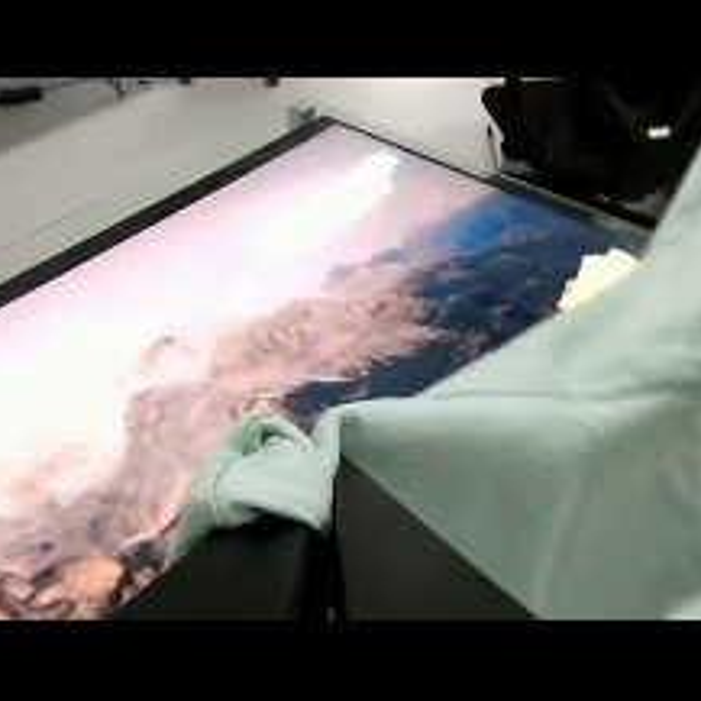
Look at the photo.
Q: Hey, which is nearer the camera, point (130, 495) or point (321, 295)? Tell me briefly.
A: The closer one is point (130, 495).
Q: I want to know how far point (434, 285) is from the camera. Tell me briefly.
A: It's 111.1 cm away.
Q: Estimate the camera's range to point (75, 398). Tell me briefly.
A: 91.0 cm.
